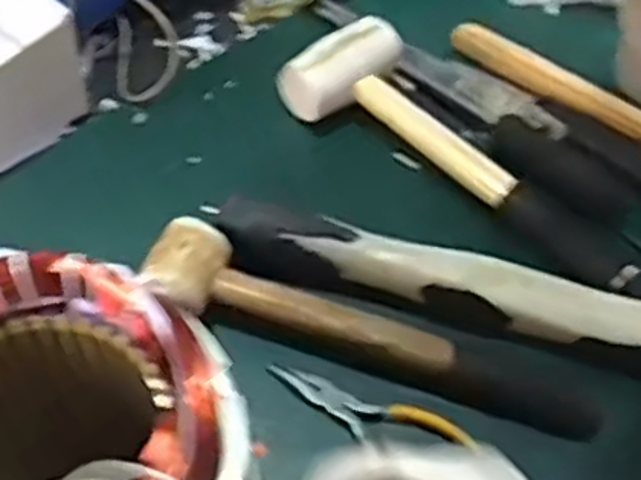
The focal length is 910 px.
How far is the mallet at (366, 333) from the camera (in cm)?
52.2
